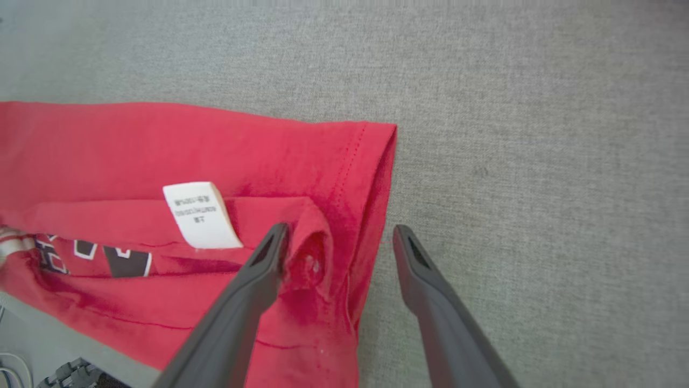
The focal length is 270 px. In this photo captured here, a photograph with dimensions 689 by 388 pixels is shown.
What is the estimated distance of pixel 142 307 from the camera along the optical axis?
139 millimetres

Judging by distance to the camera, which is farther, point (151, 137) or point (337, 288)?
point (151, 137)

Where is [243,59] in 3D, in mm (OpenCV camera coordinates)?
(-65, -87, 172)

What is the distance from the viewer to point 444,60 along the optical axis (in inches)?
5.41

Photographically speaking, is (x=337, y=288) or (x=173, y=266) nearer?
(x=337, y=288)

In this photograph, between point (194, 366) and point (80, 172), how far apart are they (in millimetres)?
193

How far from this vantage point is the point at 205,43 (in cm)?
18.6

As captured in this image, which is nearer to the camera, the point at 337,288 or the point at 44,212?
the point at 337,288

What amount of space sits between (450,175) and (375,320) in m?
0.074

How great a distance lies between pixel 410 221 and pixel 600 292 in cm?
7.9

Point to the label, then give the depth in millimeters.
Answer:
[201, 215], 109 millimeters

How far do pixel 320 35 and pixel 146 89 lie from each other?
135 millimetres

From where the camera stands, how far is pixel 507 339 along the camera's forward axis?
106mm

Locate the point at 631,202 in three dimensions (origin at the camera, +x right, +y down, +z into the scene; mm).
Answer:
(120, 4, 105)

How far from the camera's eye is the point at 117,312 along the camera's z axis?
146mm

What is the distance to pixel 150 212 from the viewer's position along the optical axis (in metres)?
0.134

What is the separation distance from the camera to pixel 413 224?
122 mm

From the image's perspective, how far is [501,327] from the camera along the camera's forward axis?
0.107 metres
